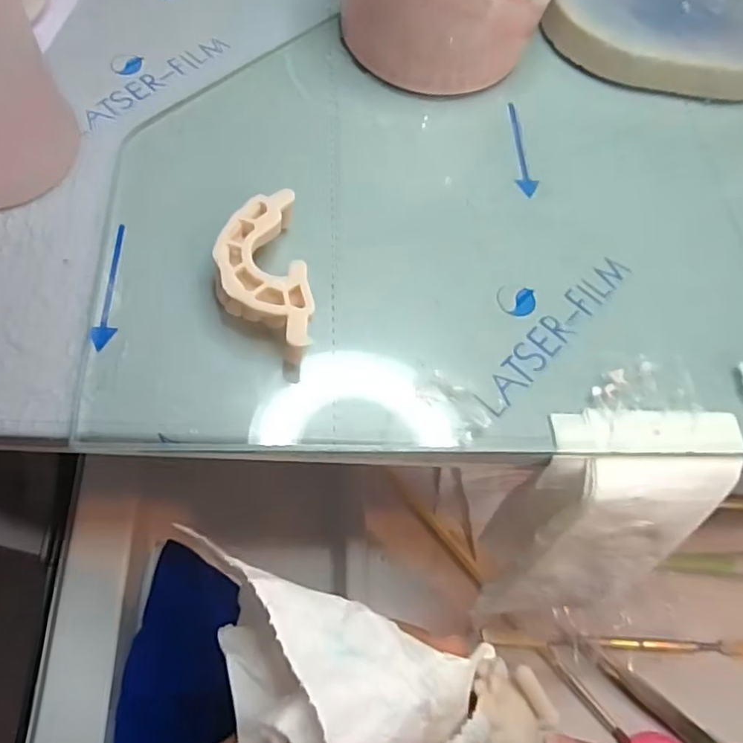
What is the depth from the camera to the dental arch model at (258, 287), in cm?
19.0
